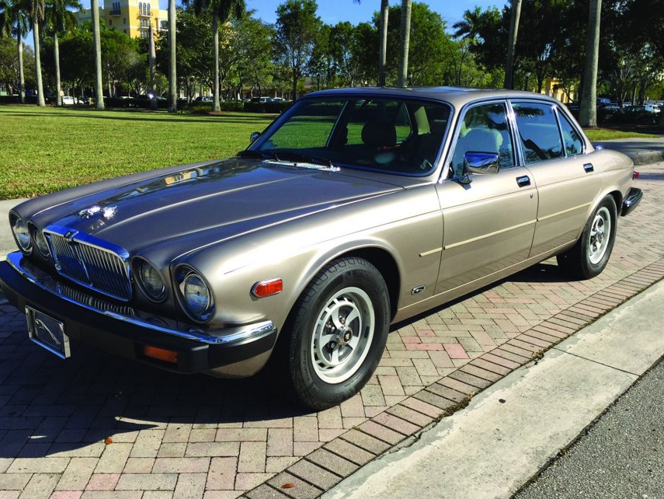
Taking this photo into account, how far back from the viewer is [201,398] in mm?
3542

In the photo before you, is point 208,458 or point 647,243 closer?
point 208,458

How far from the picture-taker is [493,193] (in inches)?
166

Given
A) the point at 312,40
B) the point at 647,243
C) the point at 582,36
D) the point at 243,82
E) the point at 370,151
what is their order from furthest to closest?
1. the point at 243,82
2. the point at 312,40
3. the point at 582,36
4. the point at 647,243
5. the point at 370,151

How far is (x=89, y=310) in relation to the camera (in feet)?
9.90

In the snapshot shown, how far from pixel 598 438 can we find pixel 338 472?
1321 mm

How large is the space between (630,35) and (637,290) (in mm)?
34836

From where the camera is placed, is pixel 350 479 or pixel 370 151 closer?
pixel 350 479

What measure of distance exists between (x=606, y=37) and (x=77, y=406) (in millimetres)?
40668

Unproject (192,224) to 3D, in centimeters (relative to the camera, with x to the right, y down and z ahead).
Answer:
(-67, -12, 308)

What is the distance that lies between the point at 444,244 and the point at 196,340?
172cm

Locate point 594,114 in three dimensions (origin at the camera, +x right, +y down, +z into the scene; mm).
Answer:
(10457, -5374, 25819)

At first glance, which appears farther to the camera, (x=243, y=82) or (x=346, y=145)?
(x=243, y=82)

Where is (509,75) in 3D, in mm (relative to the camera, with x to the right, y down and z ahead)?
(8729, -8567, 31696)

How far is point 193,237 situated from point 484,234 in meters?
2.03

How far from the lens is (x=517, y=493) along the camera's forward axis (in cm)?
274

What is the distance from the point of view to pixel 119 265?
9.72ft

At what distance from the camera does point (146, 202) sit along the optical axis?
3.45 metres

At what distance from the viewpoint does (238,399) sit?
11.6ft

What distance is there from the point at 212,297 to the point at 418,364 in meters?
1.72

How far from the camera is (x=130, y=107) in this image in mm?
63523

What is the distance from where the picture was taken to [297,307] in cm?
305

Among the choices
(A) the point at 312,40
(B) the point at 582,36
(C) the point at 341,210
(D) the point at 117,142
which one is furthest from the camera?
(A) the point at 312,40
